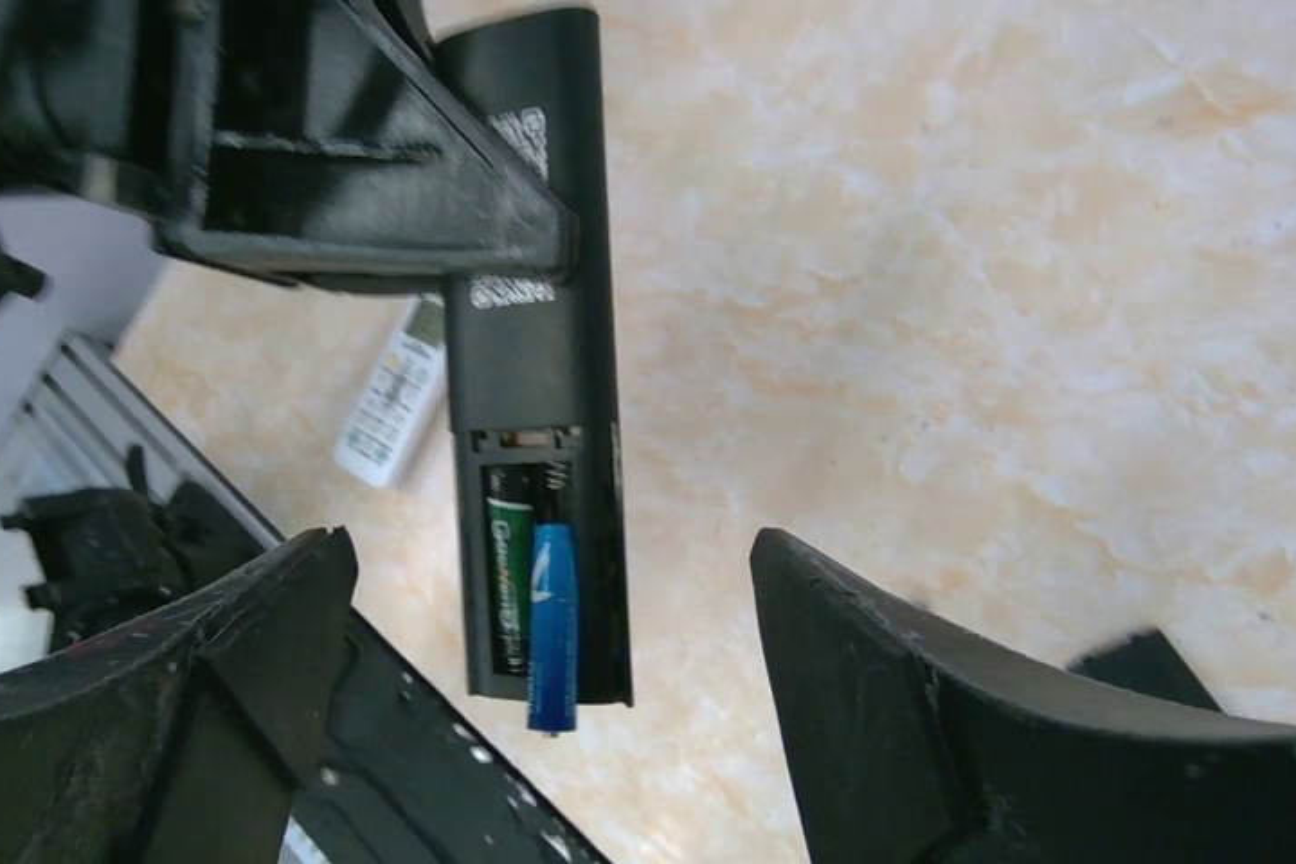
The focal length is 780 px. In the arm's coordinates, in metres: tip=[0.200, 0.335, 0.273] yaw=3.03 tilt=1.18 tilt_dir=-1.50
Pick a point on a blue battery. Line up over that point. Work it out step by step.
Blue battery: pixel (551, 585)
Where the gripper would land: (577, 554)
Error right in the picture: about -0.005 m
Error up in the picture: about -0.007 m
Picture right, in the arm's axes = (cos(yaw), sin(yaw)) = (cos(3.03), sin(3.03)) = (-0.994, 0.111)
Picture up, in the arm's axes = (-sin(yaw), cos(yaw)) = (-0.111, -0.994)
Move = error right * picture right + error up * picture up = -0.005 * (-0.994, 0.111) + (-0.007) * (-0.111, -0.994) = (0.006, 0.006) m
Target = tip + move = (0.200, 0.335) + (0.006, 0.006) = (0.206, 0.341) m
Length of the move = sqrt(0.006^2 + 0.006^2) = 0.008 m
Lined up already (within 0.02 m)? 0.008 < 0.02, so yes
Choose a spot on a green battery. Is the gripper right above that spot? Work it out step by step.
Green battery: pixel (510, 503)
Where the gripper would land: (577, 554)
Error right in the picture: about -0.014 m
Error up in the picture: about 0.011 m
Picture right, in the arm's axes = (cos(yaw), sin(yaw)) = (cos(3.03), sin(3.03)) = (-0.994, 0.111)
Picture up, in the arm's axes = (-sin(yaw), cos(yaw)) = (-0.111, -0.994)
Move = error right * picture right + error up * picture up = -0.014 * (-0.994, 0.111) + 0.011 * (-0.111, -0.994) = (0.013, -0.012) m
Target = tip + move = (0.200, 0.335) + (0.013, -0.012) = (0.213, 0.323) m
Length of the move = sqrt(0.013^2 + (-0.012)^2) = 0.018 m
Lined up (within 0.02 m)? 0.018 < 0.02, so yes
